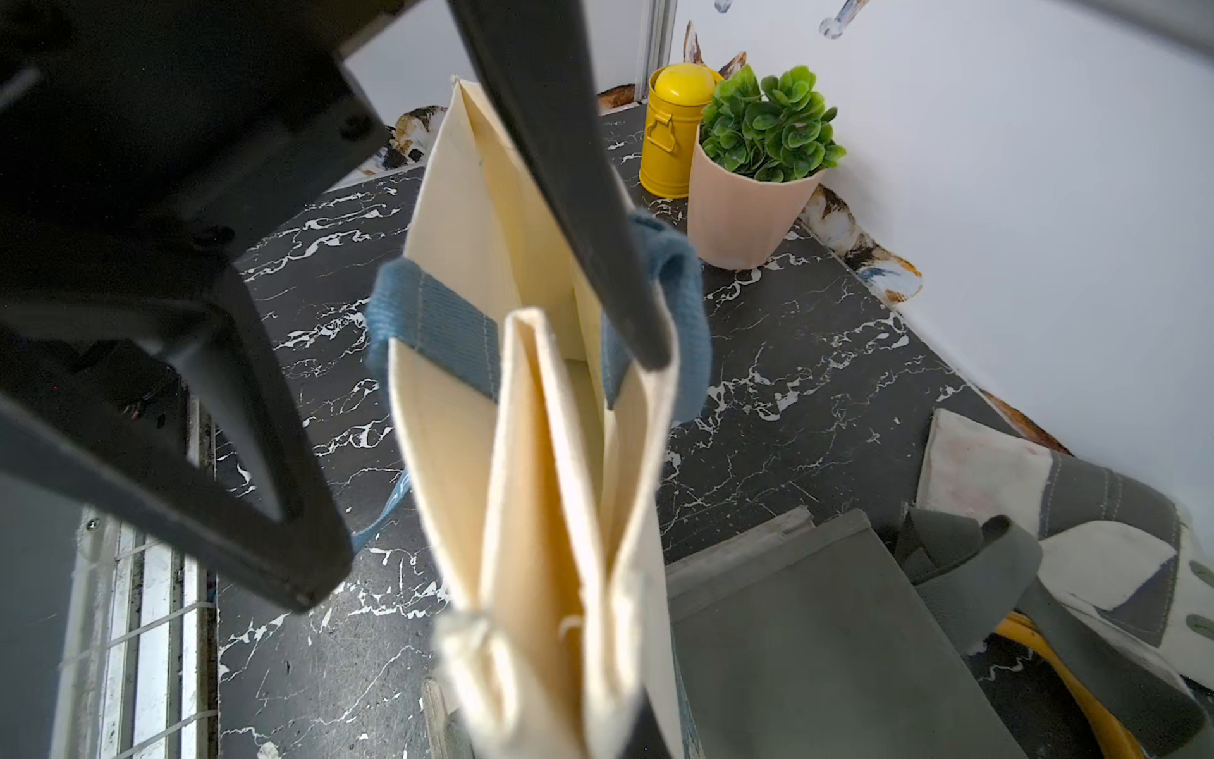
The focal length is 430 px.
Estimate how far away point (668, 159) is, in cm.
54.0
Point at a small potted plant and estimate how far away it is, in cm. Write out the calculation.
Location: (765, 143)
Edges: (701, 124), (807, 201)
Apparent span = sqrt((807 - 701)**2 + (201 - 124)**2) = 131 px
Physical span ~ 13.0 cm
Depth = focal length * physical span / apparent span = 430 * 13.0 / 131 = 42.7 cm
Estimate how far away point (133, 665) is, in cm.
31.2
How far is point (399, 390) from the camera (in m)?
0.072
